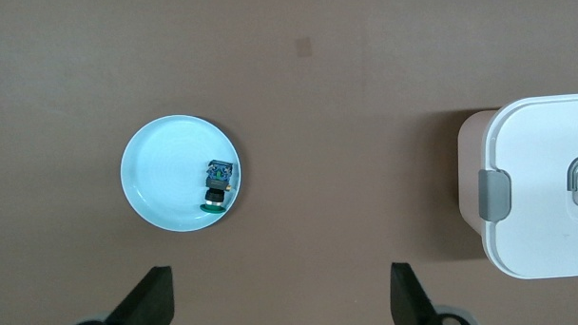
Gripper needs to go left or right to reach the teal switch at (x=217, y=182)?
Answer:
left
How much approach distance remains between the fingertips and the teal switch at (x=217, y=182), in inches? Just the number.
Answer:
15.5
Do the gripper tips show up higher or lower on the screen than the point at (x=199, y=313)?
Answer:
higher
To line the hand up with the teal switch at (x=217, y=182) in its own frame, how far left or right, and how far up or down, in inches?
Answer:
left 5.0 / down 2.0
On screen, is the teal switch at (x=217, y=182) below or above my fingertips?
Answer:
above
